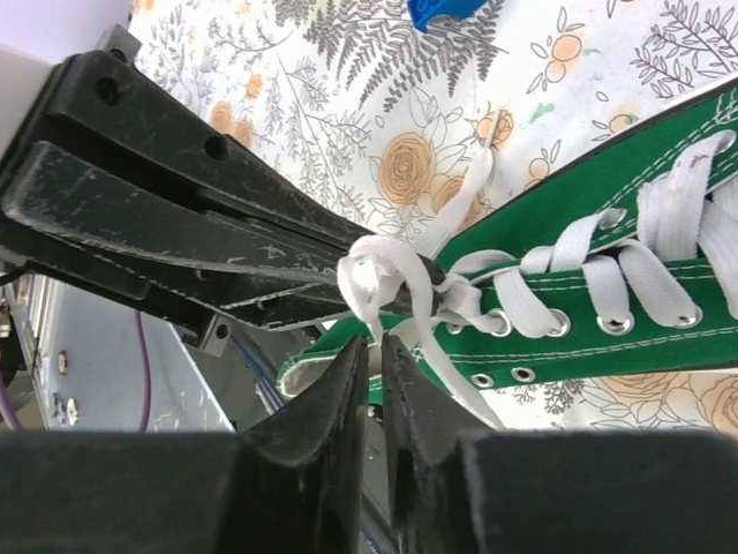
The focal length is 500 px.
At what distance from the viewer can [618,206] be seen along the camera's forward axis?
0.161m

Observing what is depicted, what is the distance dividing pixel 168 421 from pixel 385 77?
0.381m

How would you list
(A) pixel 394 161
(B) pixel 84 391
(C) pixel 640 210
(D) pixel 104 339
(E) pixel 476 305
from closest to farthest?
1. (C) pixel 640 210
2. (E) pixel 476 305
3. (A) pixel 394 161
4. (D) pixel 104 339
5. (B) pixel 84 391

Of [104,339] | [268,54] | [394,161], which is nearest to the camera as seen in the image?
[394,161]

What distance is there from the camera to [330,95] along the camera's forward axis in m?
0.321

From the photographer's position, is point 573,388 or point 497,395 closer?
point 573,388

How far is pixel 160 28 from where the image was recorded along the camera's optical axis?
1.670 ft

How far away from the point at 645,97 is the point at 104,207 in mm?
193

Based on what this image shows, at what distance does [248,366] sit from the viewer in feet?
1.252

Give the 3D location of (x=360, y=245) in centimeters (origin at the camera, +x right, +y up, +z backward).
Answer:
(-0.2, 0.9, -14.4)

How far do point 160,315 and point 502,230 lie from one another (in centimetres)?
13.6

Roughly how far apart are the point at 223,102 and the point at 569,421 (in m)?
0.358

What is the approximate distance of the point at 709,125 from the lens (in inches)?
5.79

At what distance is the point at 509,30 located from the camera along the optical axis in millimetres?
231

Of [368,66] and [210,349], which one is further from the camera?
[368,66]

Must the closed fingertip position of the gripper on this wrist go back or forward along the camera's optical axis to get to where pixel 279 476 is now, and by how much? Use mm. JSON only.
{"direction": "back", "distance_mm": 105}

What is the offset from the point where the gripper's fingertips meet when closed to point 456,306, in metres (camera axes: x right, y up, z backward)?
(0.026, 0.010, -0.011)

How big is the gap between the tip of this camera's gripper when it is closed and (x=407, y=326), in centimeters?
1.6

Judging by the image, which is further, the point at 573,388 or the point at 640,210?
the point at 573,388

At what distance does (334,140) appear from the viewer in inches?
12.49

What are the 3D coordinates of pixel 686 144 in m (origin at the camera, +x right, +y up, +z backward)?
(0.098, 0.041, -0.151)

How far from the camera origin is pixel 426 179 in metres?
0.265

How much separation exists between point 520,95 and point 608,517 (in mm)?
227

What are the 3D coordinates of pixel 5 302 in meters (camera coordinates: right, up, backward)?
(-0.815, -0.058, -1.120)

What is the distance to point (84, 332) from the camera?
2.218ft

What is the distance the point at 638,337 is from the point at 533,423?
0.290 ft

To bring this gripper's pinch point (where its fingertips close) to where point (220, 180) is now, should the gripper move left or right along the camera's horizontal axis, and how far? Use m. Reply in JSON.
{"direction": "left", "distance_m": 0.046}
